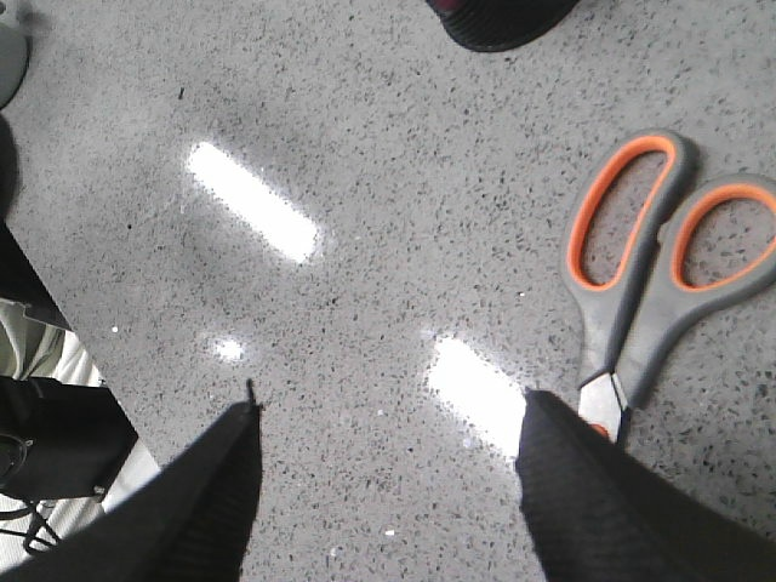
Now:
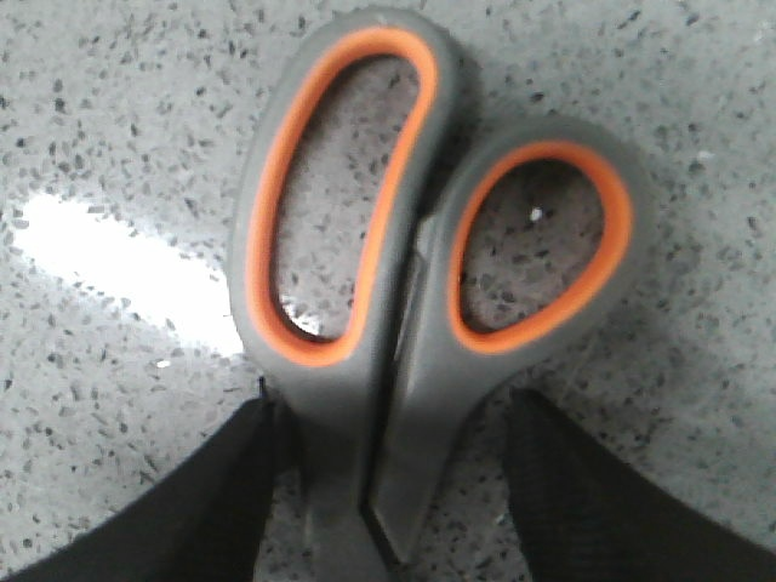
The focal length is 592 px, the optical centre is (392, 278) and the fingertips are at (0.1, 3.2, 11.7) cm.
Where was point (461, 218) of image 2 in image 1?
[683, 222]
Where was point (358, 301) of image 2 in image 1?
[621, 261]
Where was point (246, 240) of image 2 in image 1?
[570, 232]
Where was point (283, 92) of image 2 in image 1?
[598, 168]
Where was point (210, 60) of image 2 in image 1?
[570, 159]
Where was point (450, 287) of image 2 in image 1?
[673, 257]
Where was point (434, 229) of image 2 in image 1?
[668, 227]
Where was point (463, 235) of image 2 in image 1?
[685, 232]
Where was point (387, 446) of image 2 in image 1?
[627, 344]
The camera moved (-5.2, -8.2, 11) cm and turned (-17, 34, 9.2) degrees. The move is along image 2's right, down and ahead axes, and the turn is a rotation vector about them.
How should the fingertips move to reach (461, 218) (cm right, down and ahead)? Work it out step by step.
Same point in image 1: (683, 222)
Lens distortion: small
Corrected for the turn = (683, 222) rotated by (17, -34, -9.2) degrees = (290, 26)
Shift in y = 26 - 218 = -192 px
Pixels from centre = 26 - 278 = -252 px
Depth = (focal length × move down - pixels from centre × move ahead) / shift = (592 × (-8.2) - (-252) × 11) / (-192) = (-4854.4 - (-2772)) / (-192) = -2082.4 / (-192) = 10.8 cm
Right of the camera = (x - centre x) × depth / focal length = (461 - 392) × 10.8 / 592 = 1.3 cm
Down from the camera = (y - centre y) × depth / focal length = (218 - 278) × 10.8 / 592 = -1.1 cm
Offset = (right, down, depth) - fingertips = (1.3, -1.1, 10.8) - (0.1, 3.2, 11.7) = (1.2, -4.3, -0.9) cm
If I closed now, would that point be between the fingertips? no
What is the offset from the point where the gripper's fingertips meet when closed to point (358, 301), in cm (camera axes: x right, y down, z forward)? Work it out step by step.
Same point in image 1: (621, 261)
Lens distortion: small
Corrected for the turn = (621, 261) rotated by (17, -34, -9.2) degrees = (237, 70)
Shift in y = 70 - 301 = -231 px
Pixels from centre = 70 - 278 = -208 px
Depth = (focal length × move down - pixels from centre × move ahead) / shift = (592 × (-8.2) - (-208) × 11) / (-231) = (-4854.4 - (-2288)) / (-231) = -2566.4 / (-231) = 11.1 cm
Right of the camera = (x - centre x) × depth / focal length = (358 - 392) × 11.1 / 592 = -0.6 cm
Down from the camera = (y - centre y) × depth / focal length = (301 - 278) × 11.1 / 592 = 0.4 cm
Offset = (right, down, depth) - fingertips = (-0.6, 0.4, 11.1) - (0.1, 3.2, 11.7) = (-0.7, -2.8, -0.6) cm
If I closed now, would that point be between the fingertips? no
